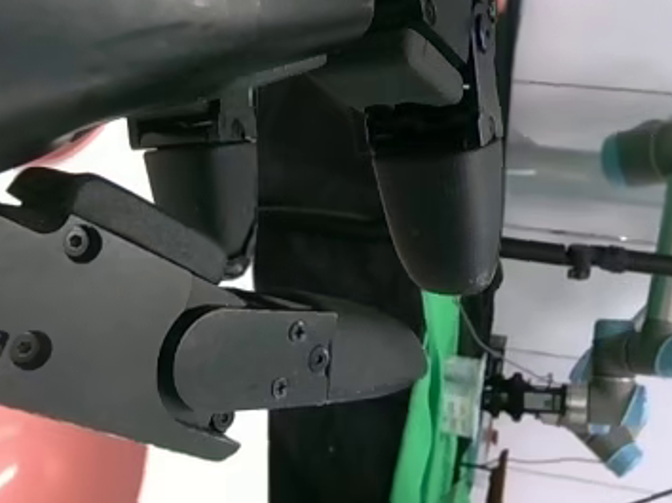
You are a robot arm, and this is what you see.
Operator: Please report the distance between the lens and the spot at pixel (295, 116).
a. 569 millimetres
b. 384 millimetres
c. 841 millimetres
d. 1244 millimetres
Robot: c. 841 millimetres
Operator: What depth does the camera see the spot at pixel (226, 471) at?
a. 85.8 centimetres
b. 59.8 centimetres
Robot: b. 59.8 centimetres
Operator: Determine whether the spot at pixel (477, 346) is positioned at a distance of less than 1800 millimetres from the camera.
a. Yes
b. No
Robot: a. Yes
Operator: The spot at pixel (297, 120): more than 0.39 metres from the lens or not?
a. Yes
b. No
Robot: a. Yes
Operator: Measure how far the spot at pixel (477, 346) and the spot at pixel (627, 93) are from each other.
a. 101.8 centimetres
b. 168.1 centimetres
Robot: a. 101.8 centimetres
